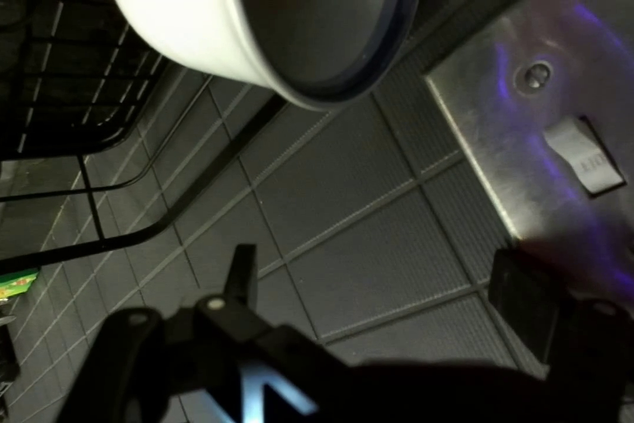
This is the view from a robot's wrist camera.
If you measured the white switch with a tape, what would you get along its longest side? Answer: Approximately 0.025 m.
How far away does the white switch sit from the point where this was shot? Answer: 0.130 m, roughly.
Please compute the straight-line distance between the white switch at [584, 155] and the metal plate at [513, 140]. Answer: Roughly 0.023 m in a straight line.
